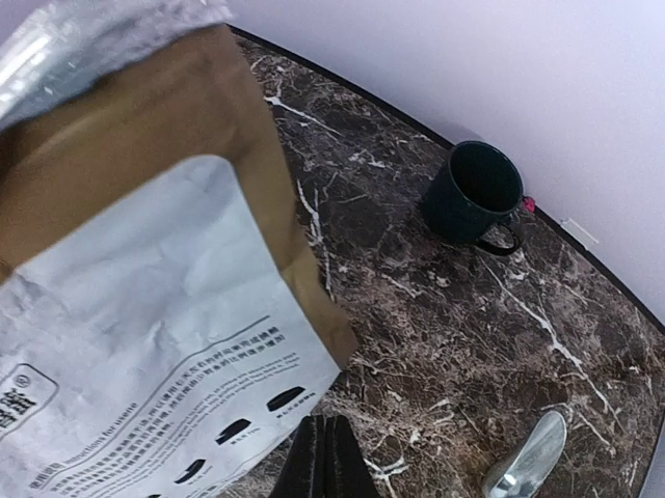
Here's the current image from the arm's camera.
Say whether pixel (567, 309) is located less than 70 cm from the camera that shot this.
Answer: yes
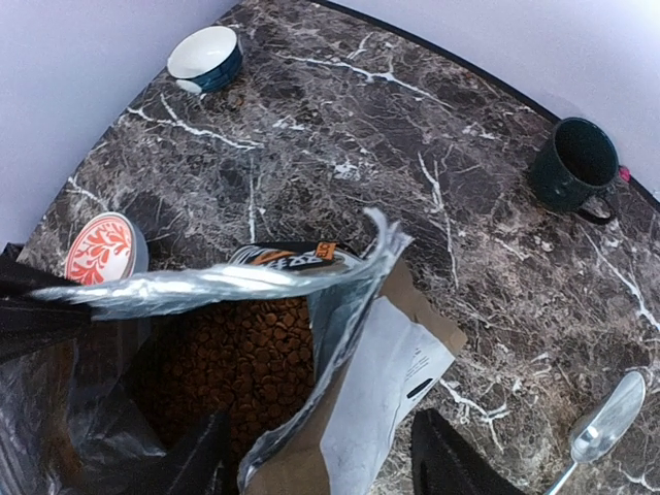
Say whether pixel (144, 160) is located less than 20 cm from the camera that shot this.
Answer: no
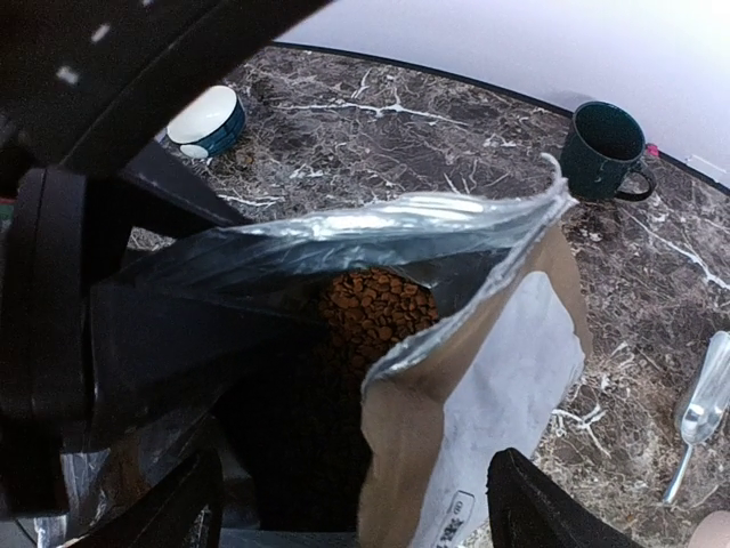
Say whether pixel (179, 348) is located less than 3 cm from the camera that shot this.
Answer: no
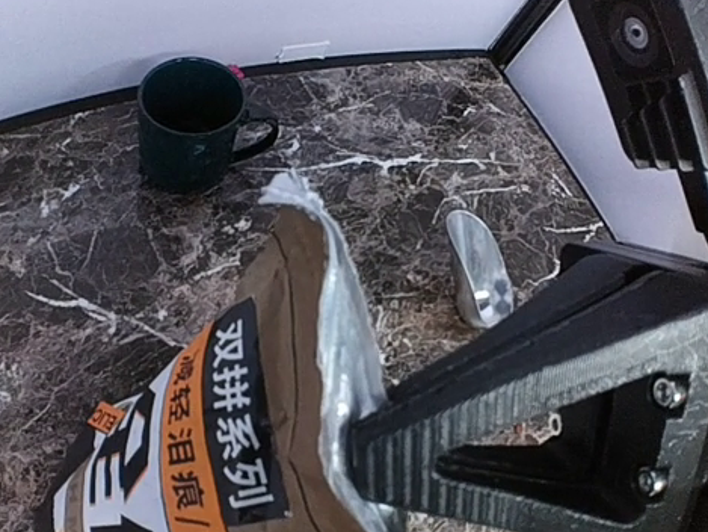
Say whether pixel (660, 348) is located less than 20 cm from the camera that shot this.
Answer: yes
